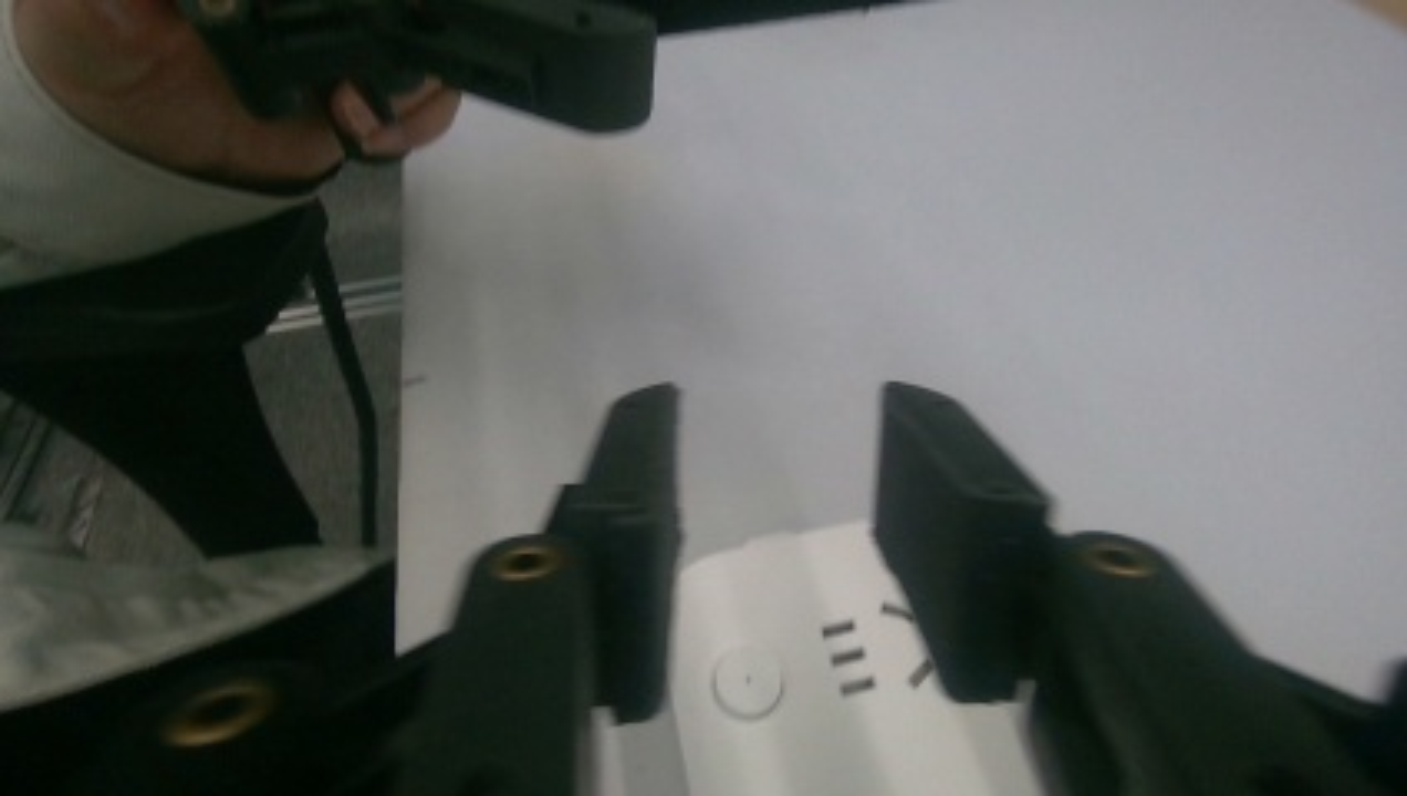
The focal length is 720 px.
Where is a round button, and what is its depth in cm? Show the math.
Position in the image: (748, 684)
Endpoints: (746, 645), (746, 718)
Size in pixels = 718 - 645 = 73 px
Physical size ≈ 1.5 cm
Depth = focal length · physical size / size in pixels = 720 · 1.5 / 73 = 14.8 cm
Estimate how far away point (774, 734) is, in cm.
14.8
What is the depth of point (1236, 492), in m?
0.215
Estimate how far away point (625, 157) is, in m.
0.327
